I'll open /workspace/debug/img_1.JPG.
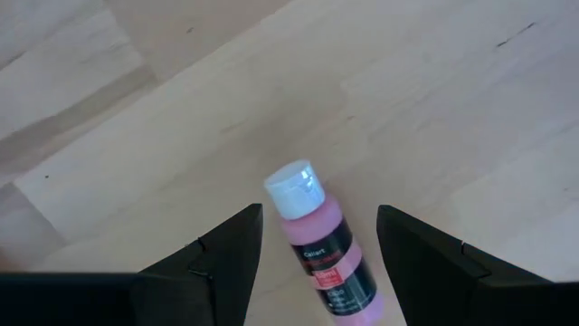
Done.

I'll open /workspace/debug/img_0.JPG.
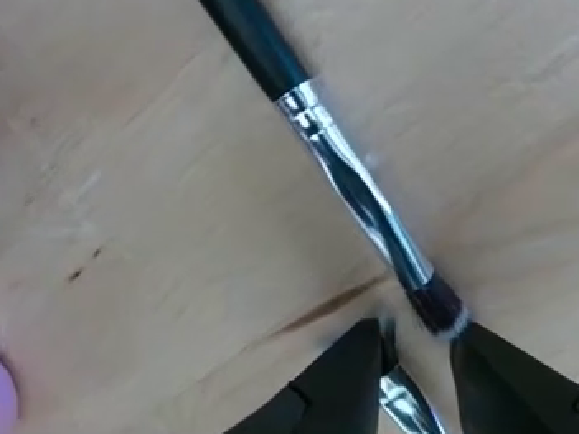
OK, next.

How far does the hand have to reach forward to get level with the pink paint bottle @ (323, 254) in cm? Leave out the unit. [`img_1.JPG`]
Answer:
3.0
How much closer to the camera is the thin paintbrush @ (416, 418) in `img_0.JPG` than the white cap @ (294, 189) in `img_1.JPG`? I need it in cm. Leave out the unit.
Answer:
3.7
